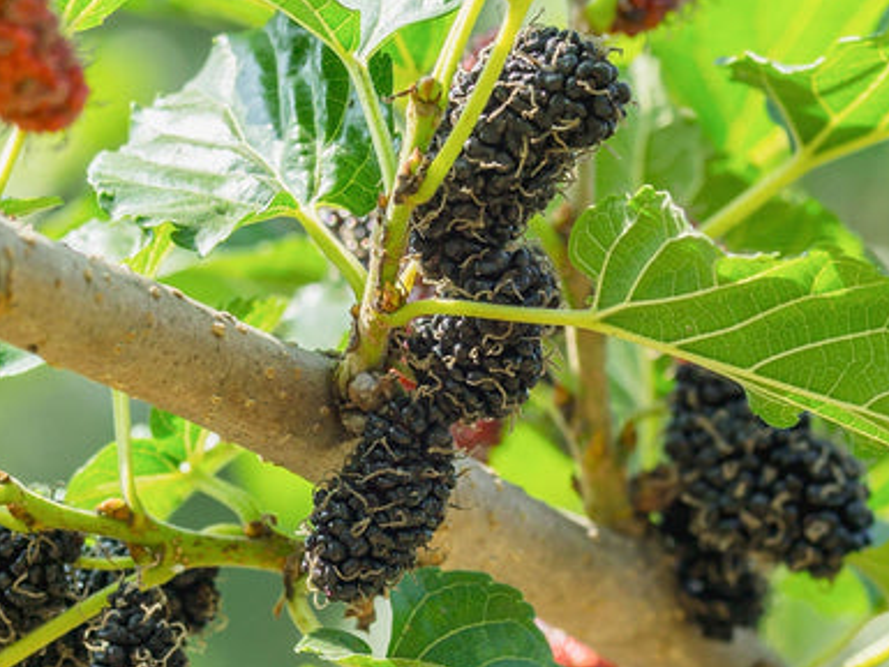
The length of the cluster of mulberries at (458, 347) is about 60 millimetres.
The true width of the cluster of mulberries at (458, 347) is 23 millimetres.
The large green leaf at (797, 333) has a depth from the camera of 256 millimetres.
